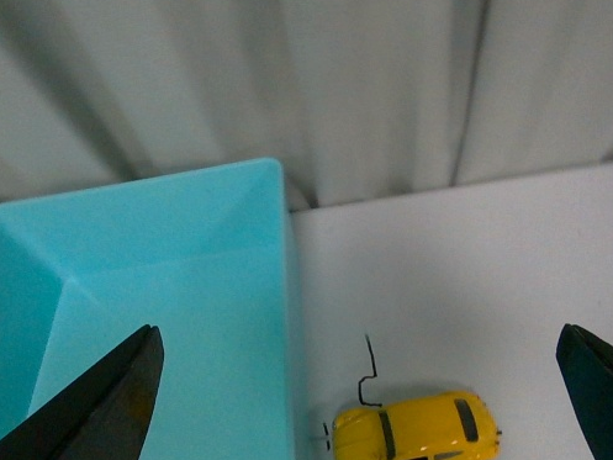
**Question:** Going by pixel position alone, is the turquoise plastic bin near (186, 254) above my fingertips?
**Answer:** yes

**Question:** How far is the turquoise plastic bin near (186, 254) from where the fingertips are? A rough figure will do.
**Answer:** around 37 centimeters

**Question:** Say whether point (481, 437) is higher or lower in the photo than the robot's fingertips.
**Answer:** lower

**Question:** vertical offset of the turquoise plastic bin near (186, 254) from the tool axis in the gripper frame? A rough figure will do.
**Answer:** 18 centimeters down

